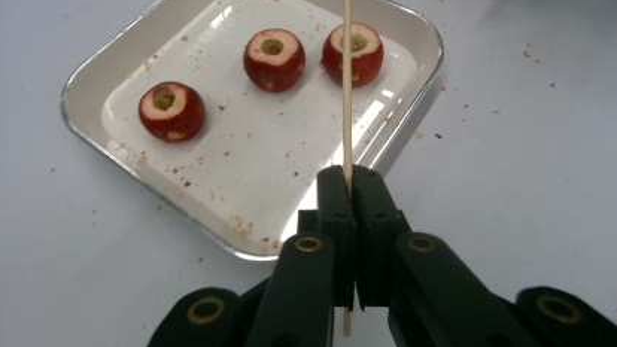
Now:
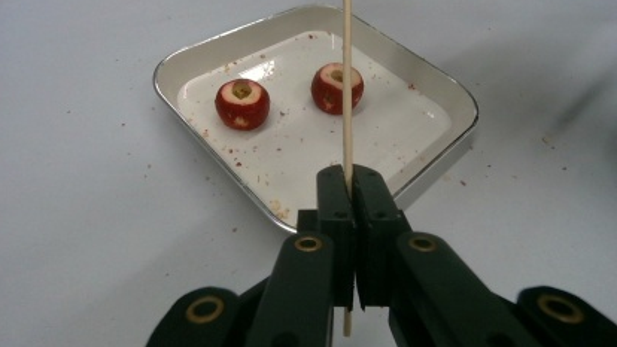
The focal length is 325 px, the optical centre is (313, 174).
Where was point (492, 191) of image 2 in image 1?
[472, 137]
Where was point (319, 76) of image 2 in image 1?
[248, 54]
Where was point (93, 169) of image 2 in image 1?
[36, 231]
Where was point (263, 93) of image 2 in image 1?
[189, 95]
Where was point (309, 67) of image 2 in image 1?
[241, 37]
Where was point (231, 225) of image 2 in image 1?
[196, 256]
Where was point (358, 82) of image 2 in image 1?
[296, 48]
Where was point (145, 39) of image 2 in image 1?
[47, 53]
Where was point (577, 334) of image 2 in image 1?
on the gripper
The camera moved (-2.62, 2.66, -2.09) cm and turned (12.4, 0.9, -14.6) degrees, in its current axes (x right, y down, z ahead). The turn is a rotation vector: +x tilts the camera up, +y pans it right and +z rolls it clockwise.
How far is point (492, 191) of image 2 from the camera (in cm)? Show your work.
Match in image 1: (472, 137)
Lens distortion: small
Corrected for the turn = (472, 137) rotated by (-12.4, -0.9, 14.6) degrees = (463, 248)
Disparity in y = 248 − 191 = 57 px
Pixels from centre = 248 − 174 = 74 px
Depth = (focal length × move down − pixels from centre × move ahead) / disparity = (325 × 2.66 − 74 × (-2.09)) / 57 = (864.5 − (-154.66)) / 57 = 1019.16 / 57 = 17.9 cm
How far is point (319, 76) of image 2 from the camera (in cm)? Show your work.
Match in image 1: (248, 54)
Lens distortion: small
Corrected for the turn = (248, 54) rotated by (-12.4, -0.9, 14.6) degrees = (269, 116)
Disparity in x = 269 − 319 = -50 px
Pixels from centre = 269 − 313 = -44 px
Depth = (focal length × move right − pixels from centre × move ahead) / disparity = (325 × (-2.62) − (-44) × (-2.09)) / (-50) = (-851.5 − 91.96) / (-50) = -943.46 / (-50) = 18.9 cm
